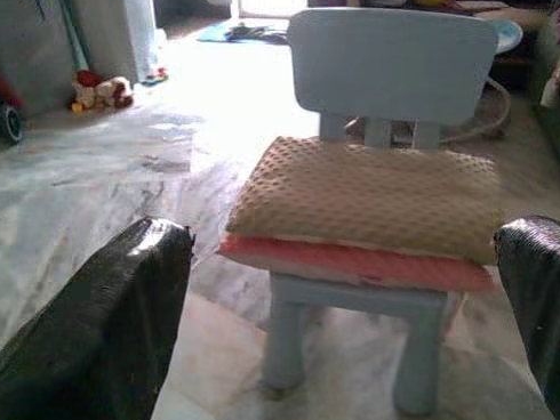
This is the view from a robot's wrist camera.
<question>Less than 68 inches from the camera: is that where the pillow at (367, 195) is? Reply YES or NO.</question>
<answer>YES</answer>
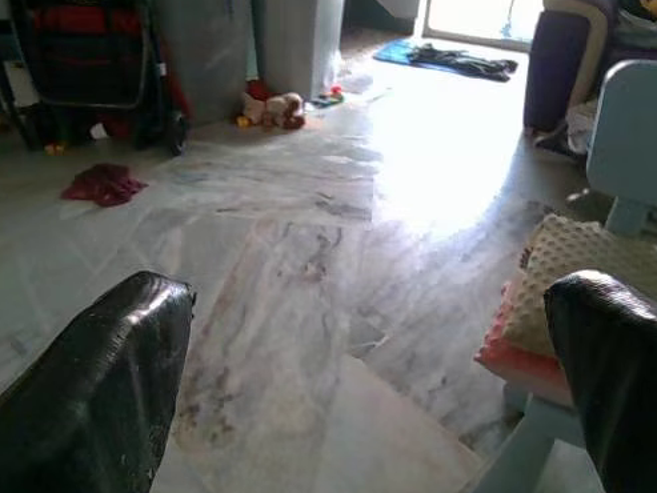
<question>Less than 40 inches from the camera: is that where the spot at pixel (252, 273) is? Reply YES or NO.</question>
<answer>NO</answer>
